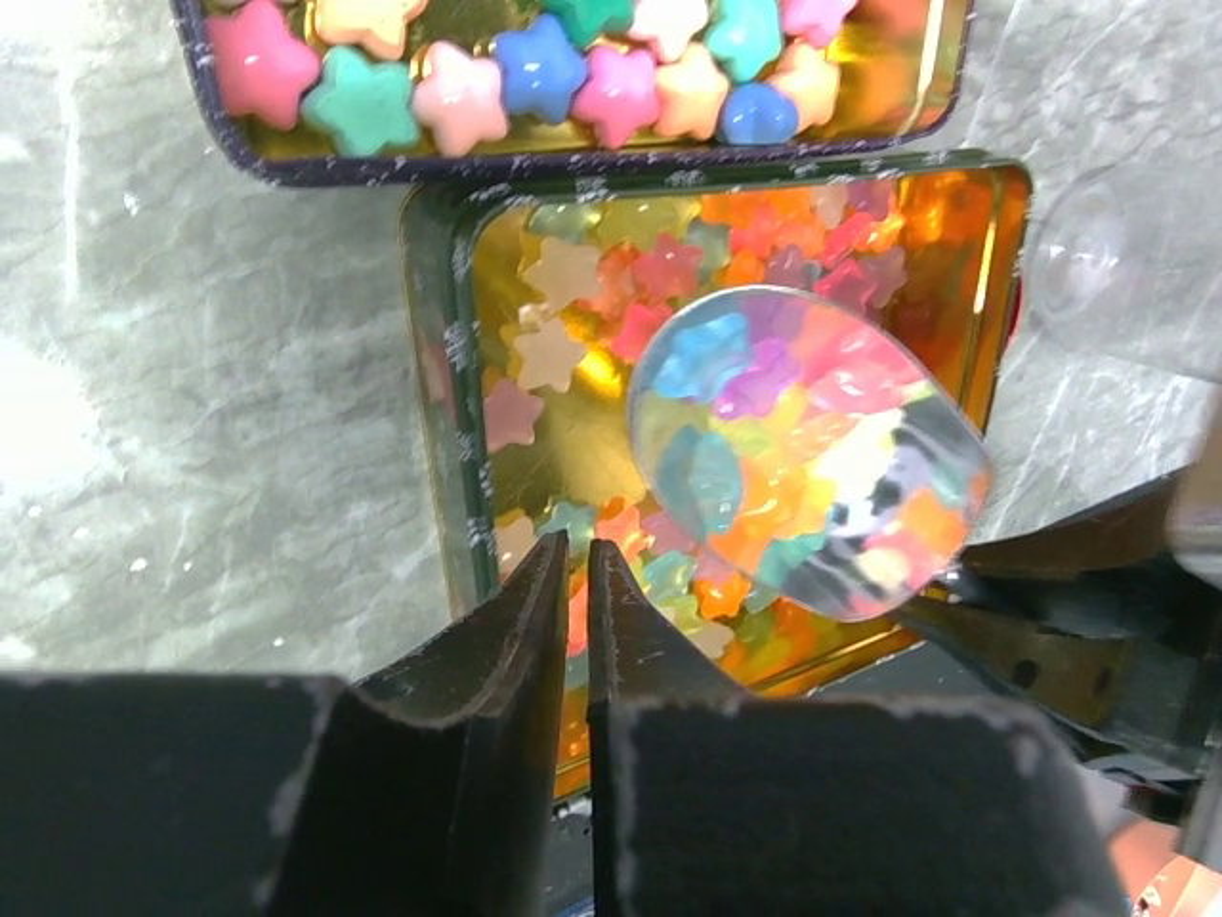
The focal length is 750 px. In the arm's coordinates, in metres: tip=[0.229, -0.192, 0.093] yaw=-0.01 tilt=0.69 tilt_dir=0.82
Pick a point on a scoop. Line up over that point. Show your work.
Scoop: at (799, 444)
Going straight down, the gripper lands at: (507, 483)
Gap right in the picture ≈ 0.060 m
Gap up in the picture ≈ 0.012 m
Picture right, in the arm's axes = (cos(yaw), sin(yaw)) = (cos(-0.01), sin(-0.01)) = (1.000, -0.010)
Picture up, in the arm's axes = (-sin(yaw), cos(yaw)) = (0.010, 1.000)
Move = gap right × picture right + gap up × picture up = 0.060 × (1.000, -0.010) + 0.012 × (0.010, 1.000) = (0.060, 0.011) m
Goal = tip + move = (0.229, -0.192) + (0.060, 0.011) = (0.289, -0.181) m
Length of the move = √(0.060² + 0.011²) = 0.061 m
Lined up before the move (within 0.02 m)? 0.061 ≥ 0.02, so no
